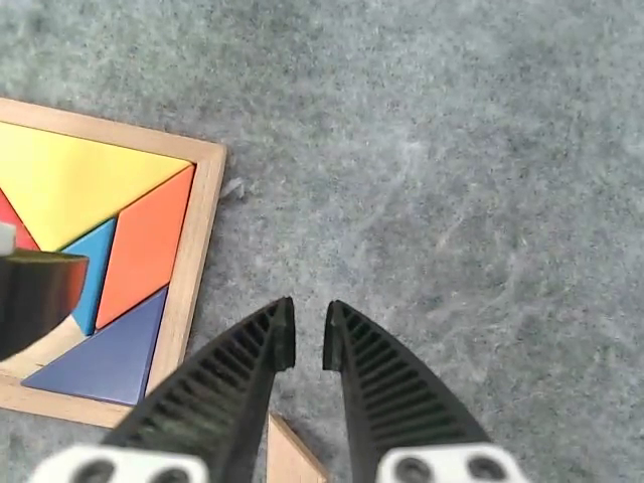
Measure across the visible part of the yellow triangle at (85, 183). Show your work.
Actual size ≈ 4.0 cm
Edges: (74, 239), (94, 142)
Apparent size = √((94 - 74)² + (239 - 142)²) = 99 px
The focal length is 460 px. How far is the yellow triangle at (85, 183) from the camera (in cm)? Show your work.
Distance from the camera = focal length · actual size / apparent size = 460 · 4.0 / 99 = 18.6 cm
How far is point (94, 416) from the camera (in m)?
0.182
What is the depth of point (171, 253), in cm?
18.7
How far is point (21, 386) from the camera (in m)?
0.183
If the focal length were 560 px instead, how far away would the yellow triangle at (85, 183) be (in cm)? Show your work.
Distance from the camera = focal length · actual size / apparent size = 560 · 4.0 / 99 = 22.6 cm
